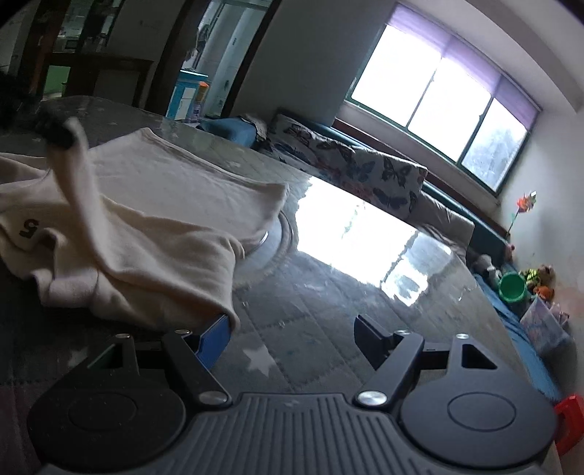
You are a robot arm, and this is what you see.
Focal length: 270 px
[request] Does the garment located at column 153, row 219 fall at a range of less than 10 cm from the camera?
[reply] No
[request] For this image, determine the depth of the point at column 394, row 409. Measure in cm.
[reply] 5
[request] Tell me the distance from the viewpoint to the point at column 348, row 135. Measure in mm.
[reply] 2064
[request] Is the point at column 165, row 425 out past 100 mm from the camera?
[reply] No
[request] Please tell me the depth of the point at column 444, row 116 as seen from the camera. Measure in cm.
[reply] 227
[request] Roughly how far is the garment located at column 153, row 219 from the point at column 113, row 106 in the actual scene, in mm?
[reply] 586
